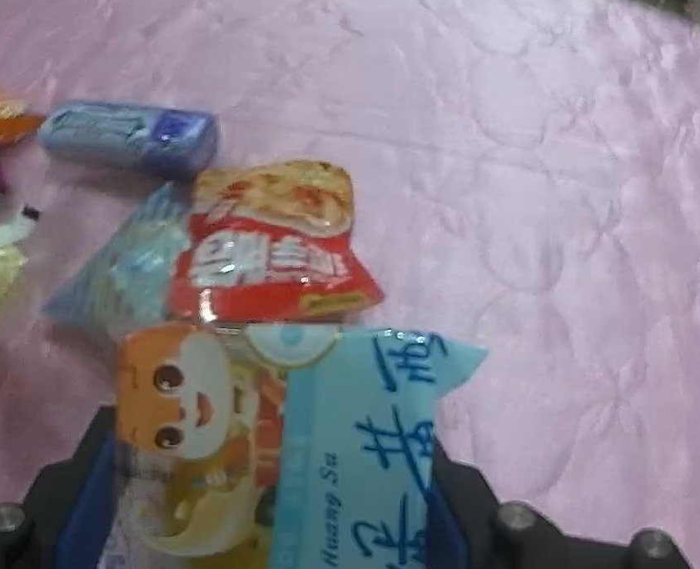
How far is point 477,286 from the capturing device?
188 mm

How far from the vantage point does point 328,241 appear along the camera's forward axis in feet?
0.55

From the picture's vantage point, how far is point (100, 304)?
15.8 centimetres

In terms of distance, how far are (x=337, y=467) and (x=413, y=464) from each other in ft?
0.04

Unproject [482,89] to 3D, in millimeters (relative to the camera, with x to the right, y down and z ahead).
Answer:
(71, -98, 243)

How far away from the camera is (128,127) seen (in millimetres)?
193

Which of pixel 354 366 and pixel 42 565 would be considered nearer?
pixel 42 565

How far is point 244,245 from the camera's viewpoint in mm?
155

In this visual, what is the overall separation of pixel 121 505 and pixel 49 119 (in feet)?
0.61

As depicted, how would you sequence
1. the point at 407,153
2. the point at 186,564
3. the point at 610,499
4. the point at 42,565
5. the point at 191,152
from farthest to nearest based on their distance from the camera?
the point at 407,153 > the point at 191,152 > the point at 610,499 > the point at 186,564 > the point at 42,565

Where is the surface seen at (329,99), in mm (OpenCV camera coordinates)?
(-8, -88, 233)

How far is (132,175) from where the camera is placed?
20.5 centimetres

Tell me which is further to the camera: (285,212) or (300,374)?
(285,212)

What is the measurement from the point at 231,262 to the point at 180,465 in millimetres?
73

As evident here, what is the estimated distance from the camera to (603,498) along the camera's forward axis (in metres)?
0.15

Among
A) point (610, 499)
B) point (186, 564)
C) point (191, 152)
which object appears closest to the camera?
point (186, 564)

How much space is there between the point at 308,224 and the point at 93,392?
0.311 ft

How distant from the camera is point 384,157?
21.6 centimetres

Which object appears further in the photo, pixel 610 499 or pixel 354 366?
pixel 610 499

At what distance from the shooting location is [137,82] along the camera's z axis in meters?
0.24

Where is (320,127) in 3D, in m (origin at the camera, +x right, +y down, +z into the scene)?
(-0.012, -0.071, 0.224)

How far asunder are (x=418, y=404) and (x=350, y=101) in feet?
0.59

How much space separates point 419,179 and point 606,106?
13.0cm
